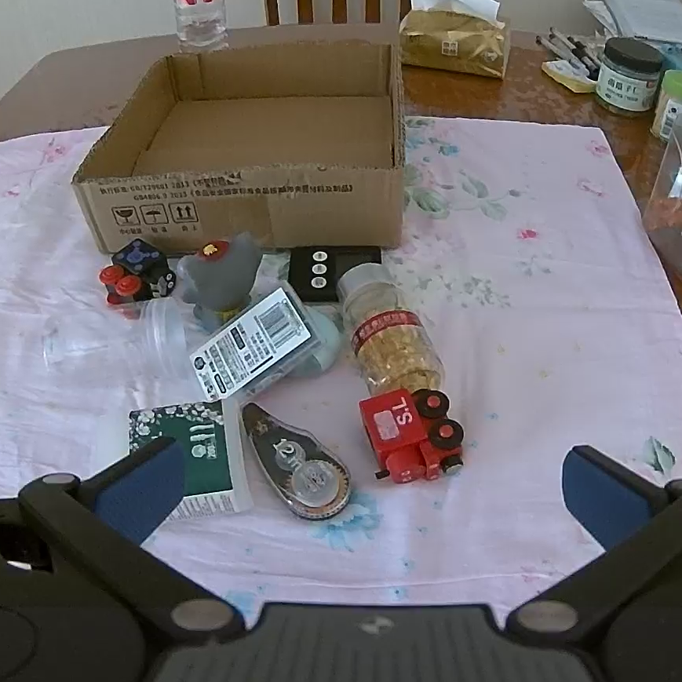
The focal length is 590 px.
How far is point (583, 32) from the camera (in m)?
1.395
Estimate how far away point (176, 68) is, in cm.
57.1
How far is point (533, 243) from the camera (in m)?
0.461
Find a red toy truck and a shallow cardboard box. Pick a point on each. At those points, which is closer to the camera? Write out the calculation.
Red toy truck: pixel (411, 432), depth: about 31.7 cm
Shallow cardboard box: pixel (276, 142), depth: about 53.8 cm
Compare the depths: 31.7 < 53.8
Closer: red toy truck
